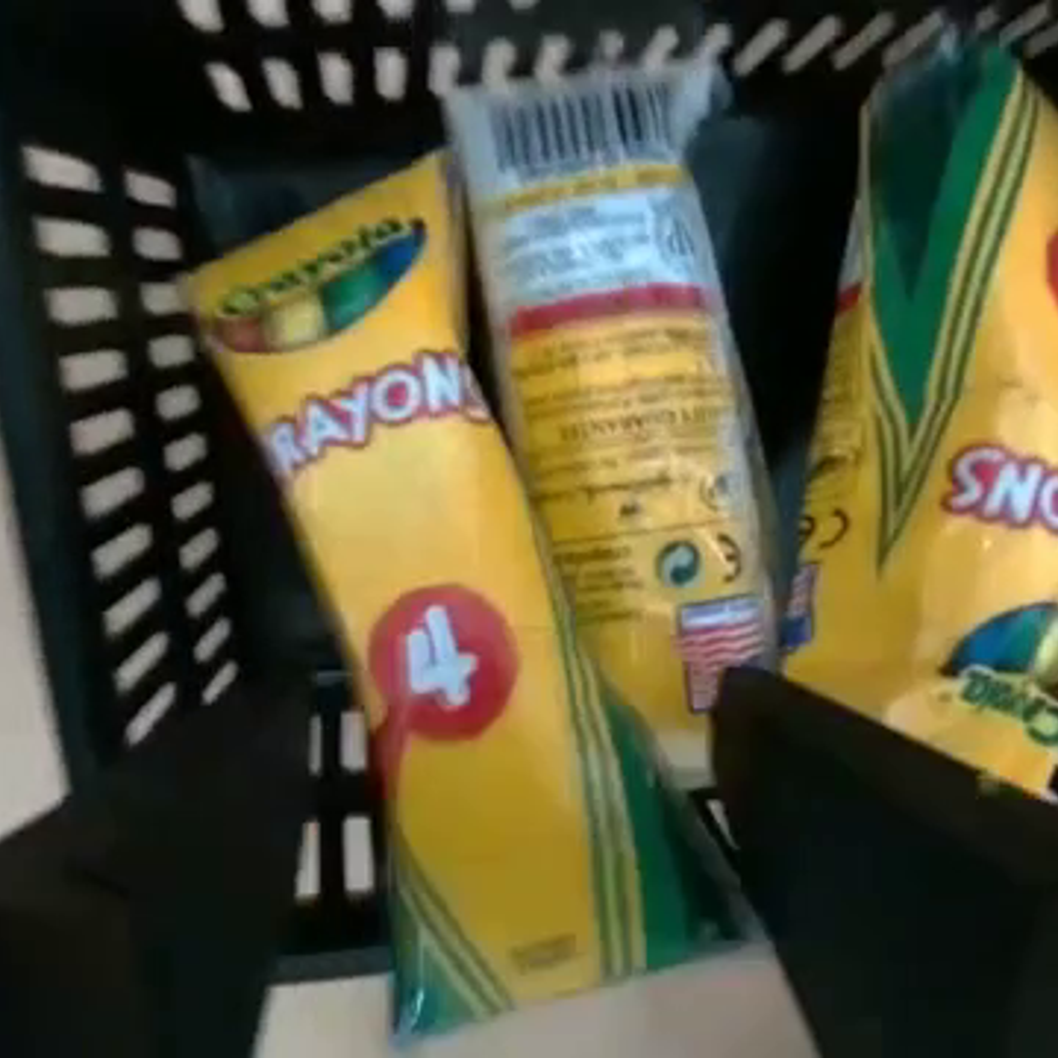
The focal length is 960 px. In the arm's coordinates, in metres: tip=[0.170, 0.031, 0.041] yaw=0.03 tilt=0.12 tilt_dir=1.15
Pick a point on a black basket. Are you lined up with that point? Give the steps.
Black basket: at (60, 383)
Going straight down, the gripper lands at: (508, 695)
Error right in the picture ≈ -0.045 m
Error up in the picture ≈ 0.036 m
Picture right, in the arm's axes = (cos(yaw), sin(yaw)) = (cos(0.03), sin(0.03)) = (1.000, 0.030)
Picture up, in the arm's axes = (-sin(yaw), cos(yaw)) = (-0.030, 1.000)
Move = error right × picture right + error up × picture up = -0.045 × (1.000, 0.030) + 0.036 × (-0.030, 1.000) = (-0.046, 0.035) m
Goal = tip + move = (0.170, 0.031) + (-0.046, 0.035) = (0.124, 0.066) m
Distance to move = √((-0.046)² + 0.035²) = 0.058 m
Lined up (within 0.02 m)? 0.058 ≥ 0.02, so no
